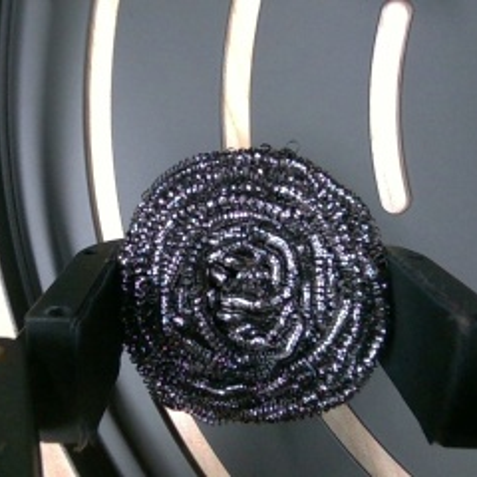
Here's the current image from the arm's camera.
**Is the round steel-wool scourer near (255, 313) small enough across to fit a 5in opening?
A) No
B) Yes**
B

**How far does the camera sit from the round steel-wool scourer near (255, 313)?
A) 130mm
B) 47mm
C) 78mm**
C

